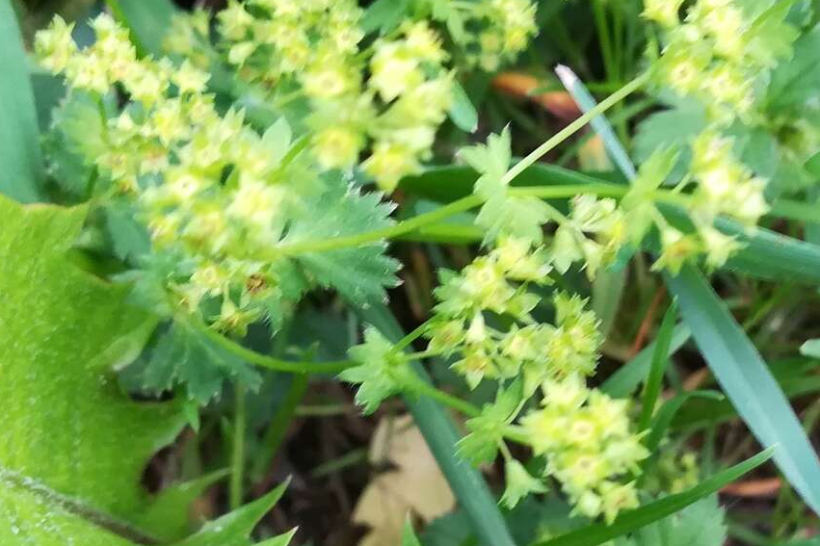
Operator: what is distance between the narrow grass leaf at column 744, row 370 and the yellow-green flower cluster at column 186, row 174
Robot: about 62 mm
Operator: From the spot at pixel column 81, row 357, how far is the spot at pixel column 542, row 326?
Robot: about 52 mm
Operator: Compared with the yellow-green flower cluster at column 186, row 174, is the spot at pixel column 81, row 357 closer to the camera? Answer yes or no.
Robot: no
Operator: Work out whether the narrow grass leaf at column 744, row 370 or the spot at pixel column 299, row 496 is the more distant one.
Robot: the spot at pixel column 299, row 496
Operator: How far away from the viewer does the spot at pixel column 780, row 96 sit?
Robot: about 182 mm
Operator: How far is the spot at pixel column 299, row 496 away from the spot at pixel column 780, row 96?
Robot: about 85 mm
